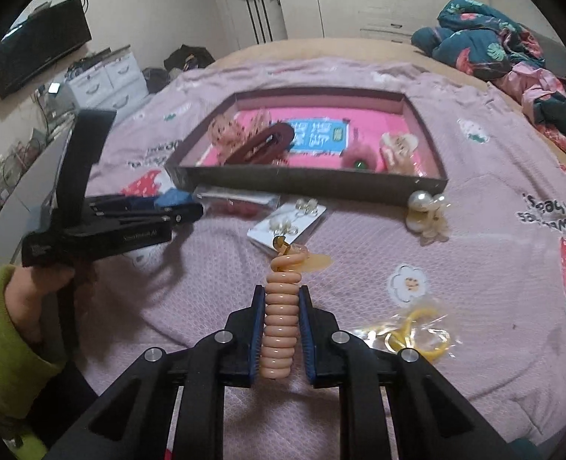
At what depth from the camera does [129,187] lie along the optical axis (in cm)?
29.1

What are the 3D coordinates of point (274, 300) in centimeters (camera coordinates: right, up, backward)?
(-0.4, -3.5, -11.0)

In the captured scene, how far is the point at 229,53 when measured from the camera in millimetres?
2525

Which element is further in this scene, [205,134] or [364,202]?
[205,134]

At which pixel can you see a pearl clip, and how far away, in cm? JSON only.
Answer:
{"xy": [426, 214], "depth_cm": 16.9}

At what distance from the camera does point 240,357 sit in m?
0.07

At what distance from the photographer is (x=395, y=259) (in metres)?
0.17

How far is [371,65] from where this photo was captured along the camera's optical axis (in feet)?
1.51

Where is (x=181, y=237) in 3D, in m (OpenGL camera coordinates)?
(-0.099, -0.007, -0.210)

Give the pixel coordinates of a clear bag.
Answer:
(287, 224)

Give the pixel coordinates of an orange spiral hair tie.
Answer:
(281, 311)

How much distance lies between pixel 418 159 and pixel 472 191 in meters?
0.08

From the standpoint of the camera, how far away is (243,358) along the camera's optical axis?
0.07 metres

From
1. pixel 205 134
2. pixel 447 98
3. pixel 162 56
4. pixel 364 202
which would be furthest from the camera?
pixel 162 56

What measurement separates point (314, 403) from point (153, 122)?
1.895 feet

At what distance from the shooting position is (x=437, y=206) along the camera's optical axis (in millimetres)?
166

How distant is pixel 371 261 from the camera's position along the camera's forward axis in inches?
6.64

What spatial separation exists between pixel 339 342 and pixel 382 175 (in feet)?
0.50
